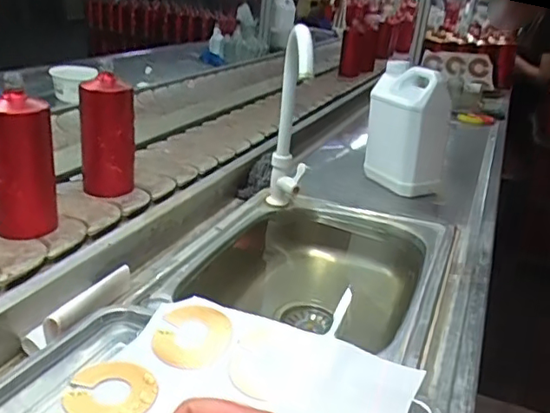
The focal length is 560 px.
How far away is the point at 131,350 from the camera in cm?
58.4

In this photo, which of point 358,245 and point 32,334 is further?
point 358,245

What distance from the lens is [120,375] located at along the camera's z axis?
54.5 cm

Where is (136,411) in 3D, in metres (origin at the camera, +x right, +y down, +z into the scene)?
(-0.124, 0.184, 0.505)

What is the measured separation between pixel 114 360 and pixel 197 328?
3.53 inches

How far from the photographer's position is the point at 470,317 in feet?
2.208

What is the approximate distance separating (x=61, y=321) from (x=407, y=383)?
1.173 feet

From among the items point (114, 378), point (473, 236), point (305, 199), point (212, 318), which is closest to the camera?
point (114, 378)

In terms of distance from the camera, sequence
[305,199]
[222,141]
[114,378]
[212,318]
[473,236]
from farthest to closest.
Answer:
1. [222,141]
2. [305,199]
3. [473,236]
4. [212,318]
5. [114,378]

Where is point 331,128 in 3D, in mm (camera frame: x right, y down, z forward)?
(158, -216, 1567)

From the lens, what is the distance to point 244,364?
0.568 meters

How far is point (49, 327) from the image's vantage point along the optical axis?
589 millimetres

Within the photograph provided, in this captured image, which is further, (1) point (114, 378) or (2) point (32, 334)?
(2) point (32, 334)

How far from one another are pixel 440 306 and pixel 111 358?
388 millimetres

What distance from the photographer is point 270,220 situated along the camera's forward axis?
1.006 metres

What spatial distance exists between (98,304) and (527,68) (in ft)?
7.242

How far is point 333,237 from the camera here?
1.016 m

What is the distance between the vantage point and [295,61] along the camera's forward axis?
90.3 cm

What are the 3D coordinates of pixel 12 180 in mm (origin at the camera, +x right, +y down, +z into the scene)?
(-345, -34, 740)

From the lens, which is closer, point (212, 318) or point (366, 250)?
point (212, 318)

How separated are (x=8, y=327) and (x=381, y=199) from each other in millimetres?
746

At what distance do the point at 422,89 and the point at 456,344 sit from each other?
0.538 meters

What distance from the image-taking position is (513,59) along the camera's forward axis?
2.378 metres
